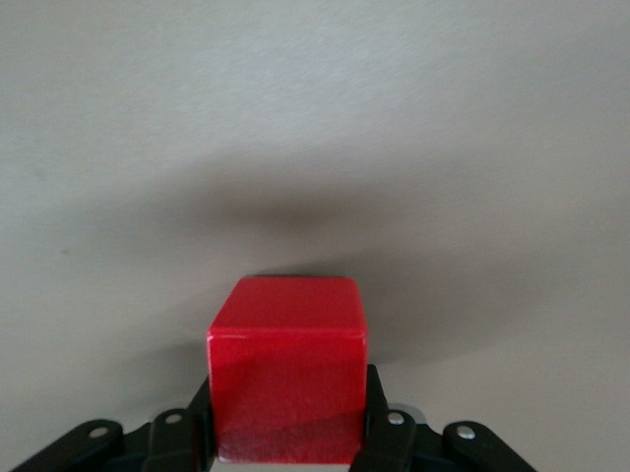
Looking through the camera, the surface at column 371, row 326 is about 6.8 in away.
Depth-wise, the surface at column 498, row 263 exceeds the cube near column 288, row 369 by 1.9 in.
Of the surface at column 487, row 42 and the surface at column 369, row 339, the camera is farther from the surface at column 369, row 339.
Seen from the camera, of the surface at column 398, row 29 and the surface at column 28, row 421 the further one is the surface at column 28, row 421.
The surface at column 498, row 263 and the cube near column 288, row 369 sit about 4.2 in from each other.
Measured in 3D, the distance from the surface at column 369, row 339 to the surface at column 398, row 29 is 5.1 in.
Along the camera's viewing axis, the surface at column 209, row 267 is 6.3 in out.
